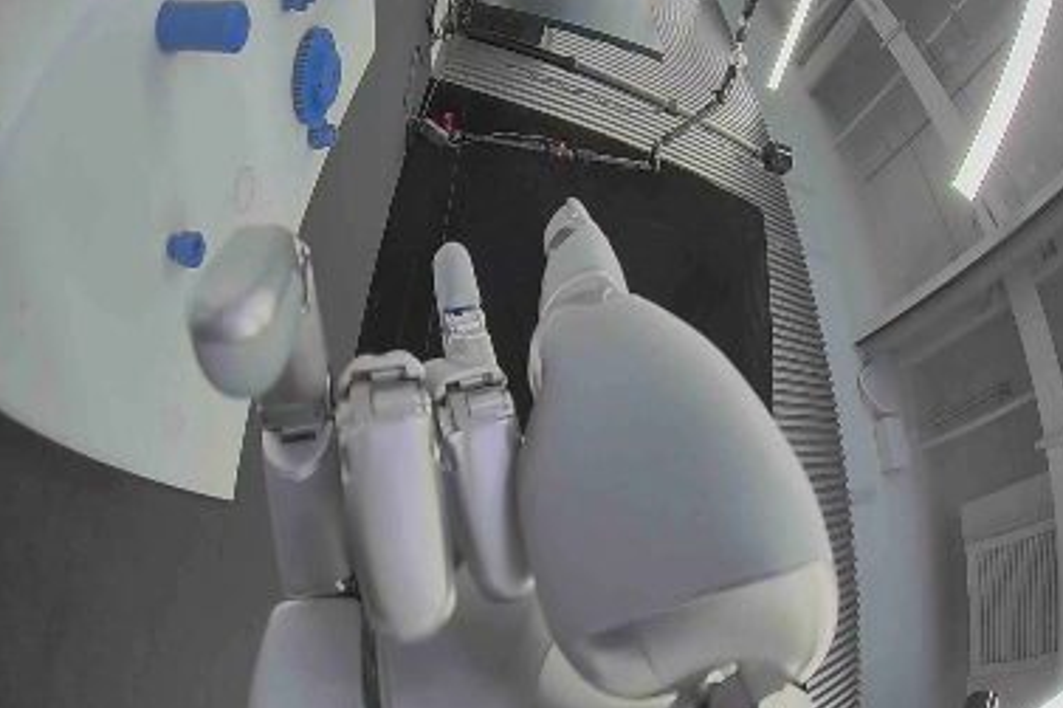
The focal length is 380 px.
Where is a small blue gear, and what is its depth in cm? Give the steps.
Position in the image: (317, 66)
Endpoints: (315, 29), (315, 125)
Apparent span = 125 - 29 = 96 px
Physical span: about 5.9 cm
Depth = focal length * physical span / apparent span = 380 * 5.9 / 96 = 23.4 cm
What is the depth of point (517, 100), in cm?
104.6
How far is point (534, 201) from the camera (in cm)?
105.1
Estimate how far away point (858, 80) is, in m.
2.442
